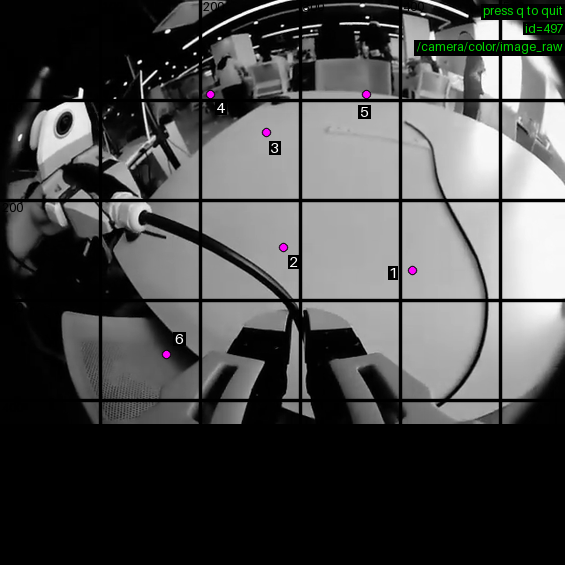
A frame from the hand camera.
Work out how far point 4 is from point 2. Around 461.9 cm
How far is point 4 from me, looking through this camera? Around 330.6 cm
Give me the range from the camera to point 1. Around 20.3 cm
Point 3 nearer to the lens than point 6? No
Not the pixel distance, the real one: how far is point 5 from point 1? Around 93.5 cm
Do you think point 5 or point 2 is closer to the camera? Point 2
